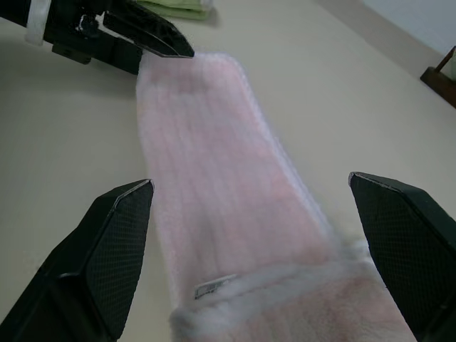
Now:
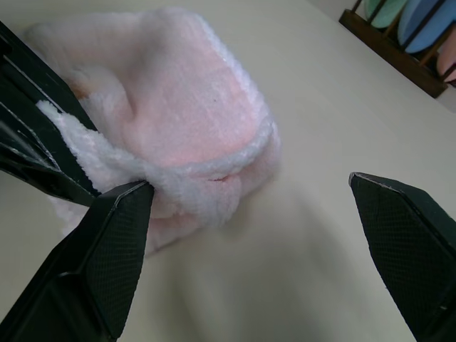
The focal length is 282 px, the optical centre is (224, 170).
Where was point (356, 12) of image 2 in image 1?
[441, 71]
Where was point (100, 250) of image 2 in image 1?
on the gripper
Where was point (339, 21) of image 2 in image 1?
[420, 78]
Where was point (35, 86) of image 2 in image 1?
moved
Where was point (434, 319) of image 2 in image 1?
on the gripper
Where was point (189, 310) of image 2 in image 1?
out of view
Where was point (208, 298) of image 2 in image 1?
out of view
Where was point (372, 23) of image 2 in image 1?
out of view
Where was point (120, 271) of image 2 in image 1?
on the gripper
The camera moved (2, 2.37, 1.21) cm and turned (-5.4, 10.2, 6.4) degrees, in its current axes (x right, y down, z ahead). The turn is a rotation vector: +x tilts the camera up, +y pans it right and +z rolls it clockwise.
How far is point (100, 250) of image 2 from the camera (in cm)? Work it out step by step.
Match in image 1: it moves with the camera, so can't triangulate
Depth: about 6.2 cm
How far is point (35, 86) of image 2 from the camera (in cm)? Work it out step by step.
Match in image 1: it moved, so can't triangulate
Depth: about 8.9 cm
